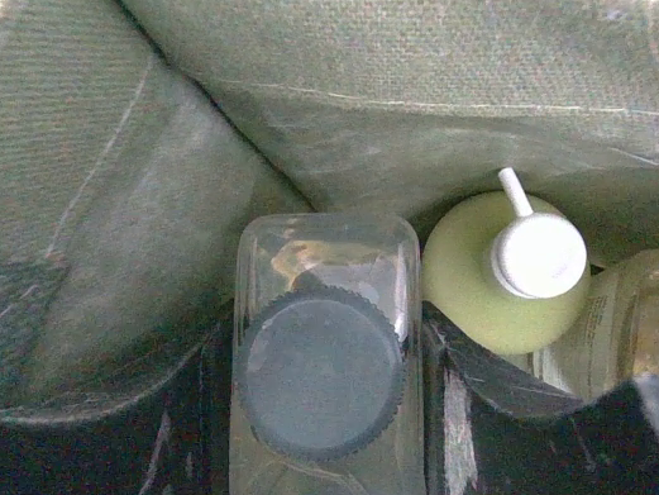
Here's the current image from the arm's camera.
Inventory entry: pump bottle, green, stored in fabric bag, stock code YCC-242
Along the camera's viewing axis, how much farther is point x=211, y=234 than point x=619, y=31, in m?
Approx. 0.060 metres
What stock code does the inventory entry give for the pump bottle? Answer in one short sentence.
The stock code given is YCC-242.
Let me know the depth of the yellow-green pump bottle located at x=502, y=272. Use m.
Approx. 0.176 metres
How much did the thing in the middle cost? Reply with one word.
Unknown
Work out how far the spot located at x=648, y=317 is from the camera's viewpoint. Use m.
Approx. 0.184 metres
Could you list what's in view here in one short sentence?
There is a clear container with a dark grey lid, a yellow-green pump bottle, a partly visible clear container with printed text, greyish-green fabric, and black gripper fingers.
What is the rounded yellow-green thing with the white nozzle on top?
A pump bottle
